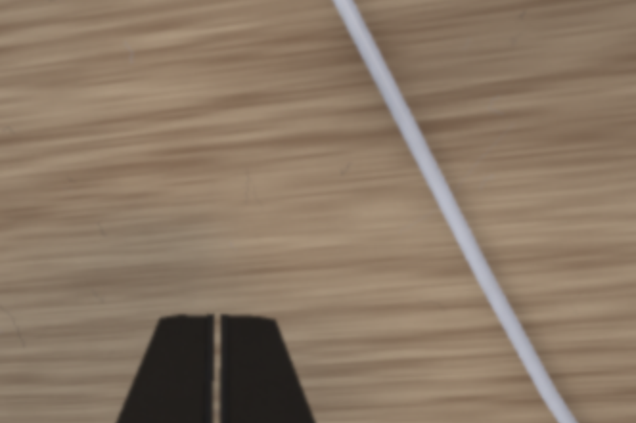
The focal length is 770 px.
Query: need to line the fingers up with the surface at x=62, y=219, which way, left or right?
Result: Left.
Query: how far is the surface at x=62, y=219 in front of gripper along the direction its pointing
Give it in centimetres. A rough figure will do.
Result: 4 cm.
